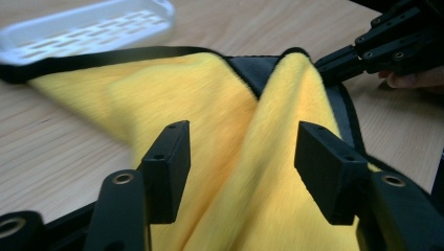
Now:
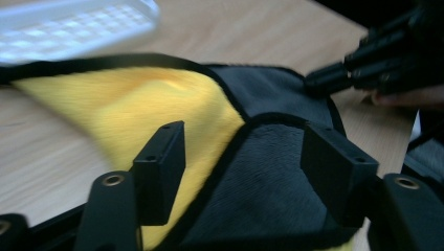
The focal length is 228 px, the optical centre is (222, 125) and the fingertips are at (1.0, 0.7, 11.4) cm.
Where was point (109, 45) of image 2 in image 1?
[126, 45]
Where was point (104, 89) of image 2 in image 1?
[114, 81]
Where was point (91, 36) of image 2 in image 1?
[110, 38]
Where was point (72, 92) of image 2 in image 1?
[85, 85]
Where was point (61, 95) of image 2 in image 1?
[74, 89]
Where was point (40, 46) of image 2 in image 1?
[65, 50]
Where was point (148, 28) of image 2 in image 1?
[163, 28]
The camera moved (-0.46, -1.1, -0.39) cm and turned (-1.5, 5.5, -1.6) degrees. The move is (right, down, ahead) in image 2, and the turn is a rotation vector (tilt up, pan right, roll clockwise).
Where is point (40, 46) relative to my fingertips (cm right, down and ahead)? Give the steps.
Match in image 1: (65, 50)
Lens distortion: small
With the camera's turn undone = (65, 50) rotated by (1.5, -5.5, 1.6) degrees = (31, 32)
Disparity in y = 32 - 46 = -14 px
Pixels from centre = 32 - 125 = -93 px
Depth = (focal length × move down - pixels from centre × move ahead) / disparity = (228 × (-1.1) - (-93) × (-0.39)) / (-14) = (-250.8 - 36.27) / (-14) = -287.07 / (-14) = 20.5 cm
Right of the camera ≈ -16.5 cm
Down from the camera ≈ -7.2 cm
Offset = (right, down, depth) - fingertips = (-16.5, -7.2, 20.5) - (1.0, 0.7, 11.4) = (-17.5, -7.9, 9.1) cm
If I closed now, would that point be between the fingertips? no
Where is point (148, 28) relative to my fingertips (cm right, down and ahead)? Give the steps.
Match in image 1: (163, 28)
Lens distortion: small
With the camera's turn undone = (163, 28) rotated by (1.5, -5.5, 1.6) degrees = (141, 16)
Disparity in y = 16 - 28 = -12 px
Pixels from centre = 16 - 125 = -109 px
Depth = (focal length × move down - pixels from centre × move ahead) / disparity = (228 × (-1.1) - (-109) × (-0.39)) / (-12) = (-250.8 - 42.51) / (-12) = -293.31 / (-12) = 24.4 cm
Right of the camera = (x - centre x) × depth / focal length = (148 - 222) × 24.4 / 228 = -7.9 cm
Down from the camera = (y - centre y) × depth / focal length = (28 - 125) × 24.4 / 228 = -10.4 cm
Offset = (right, down, depth) - fingertips = (-7.9, -10.4, 24.4) - (1.0, 0.7, 11.4) = (-8.9, -11.1, 13.0) cm
If I closed now, would that point be between the fingertips? no
